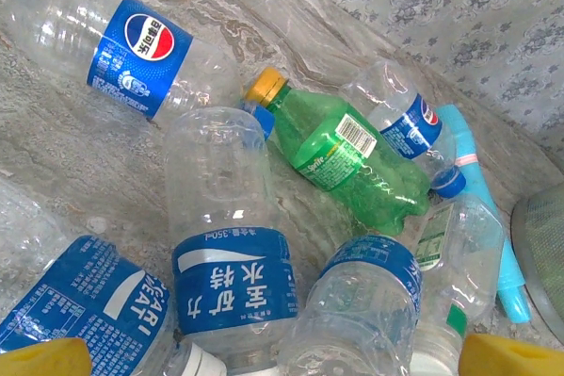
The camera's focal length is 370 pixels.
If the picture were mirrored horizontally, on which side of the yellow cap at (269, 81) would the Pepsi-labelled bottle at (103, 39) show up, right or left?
right

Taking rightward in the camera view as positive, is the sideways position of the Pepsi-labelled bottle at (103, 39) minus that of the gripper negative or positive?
negative

